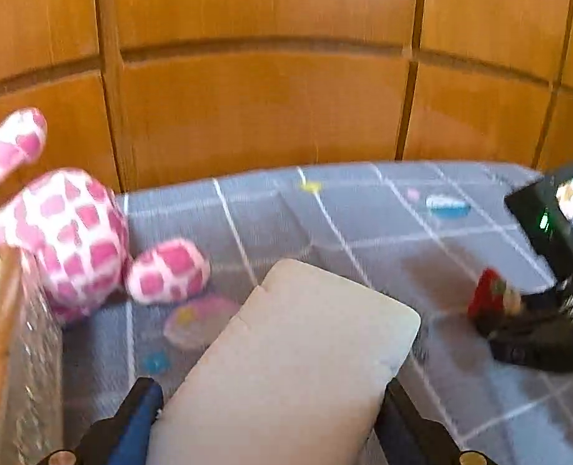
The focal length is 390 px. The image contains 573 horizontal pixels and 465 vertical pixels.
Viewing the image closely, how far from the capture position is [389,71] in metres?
0.481

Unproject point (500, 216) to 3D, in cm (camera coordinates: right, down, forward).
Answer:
(27.5, -2.8, 44.1)

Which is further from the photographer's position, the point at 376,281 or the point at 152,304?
the point at 376,281

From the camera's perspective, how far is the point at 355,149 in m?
0.533

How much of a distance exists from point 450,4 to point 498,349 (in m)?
0.483

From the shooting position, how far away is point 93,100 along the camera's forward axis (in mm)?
370

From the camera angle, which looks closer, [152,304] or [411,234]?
[152,304]

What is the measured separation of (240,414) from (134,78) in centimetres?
38.9

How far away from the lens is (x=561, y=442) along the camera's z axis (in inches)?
7.39

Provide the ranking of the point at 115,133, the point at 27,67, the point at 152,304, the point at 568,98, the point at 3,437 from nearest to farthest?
the point at 3,437 → the point at 152,304 → the point at 27,67 → the point at 115,133 → the point at 568,98

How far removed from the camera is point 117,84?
37.3cm

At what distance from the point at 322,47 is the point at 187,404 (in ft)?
1.446

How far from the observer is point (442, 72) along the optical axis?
507 mm

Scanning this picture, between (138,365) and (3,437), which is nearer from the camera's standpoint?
(3,437)

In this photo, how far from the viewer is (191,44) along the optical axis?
1.249ft

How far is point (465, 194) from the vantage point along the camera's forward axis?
1.557 feet

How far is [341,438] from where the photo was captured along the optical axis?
94mm

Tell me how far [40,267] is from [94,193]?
0.060 meters

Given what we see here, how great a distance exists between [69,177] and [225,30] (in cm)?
26.8

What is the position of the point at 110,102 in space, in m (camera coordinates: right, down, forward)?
(-0.193, -0.152, 0.382)

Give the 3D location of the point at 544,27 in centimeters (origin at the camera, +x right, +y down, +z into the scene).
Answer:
(47.0, -39.1, 51.0)

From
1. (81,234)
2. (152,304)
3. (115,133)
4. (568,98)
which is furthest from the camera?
(568,98)

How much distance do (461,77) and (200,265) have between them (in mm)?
495
